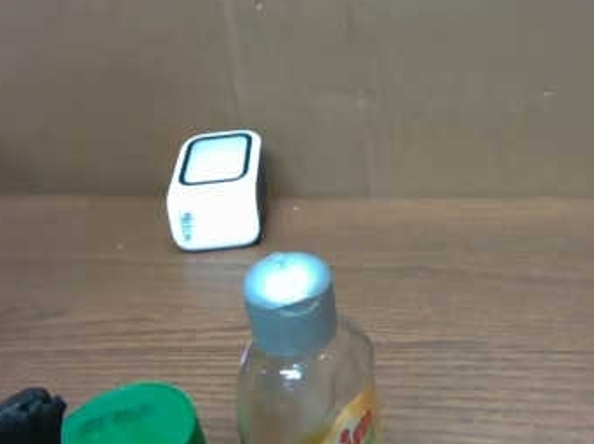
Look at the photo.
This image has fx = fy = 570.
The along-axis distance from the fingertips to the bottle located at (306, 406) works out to 76 millimeters.
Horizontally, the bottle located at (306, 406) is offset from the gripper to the left.
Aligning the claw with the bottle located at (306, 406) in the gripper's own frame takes 18 millimeters left and 68 millimeters down.
